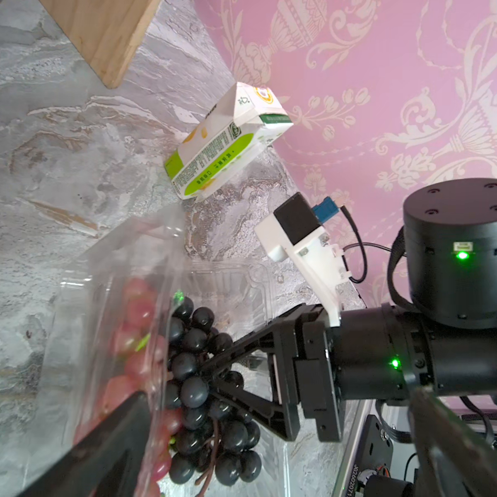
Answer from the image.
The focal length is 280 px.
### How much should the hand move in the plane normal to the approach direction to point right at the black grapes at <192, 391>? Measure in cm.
6.4 cm to the left, 9.4 cm down

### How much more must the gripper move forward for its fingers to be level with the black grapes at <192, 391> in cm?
7.5 cm

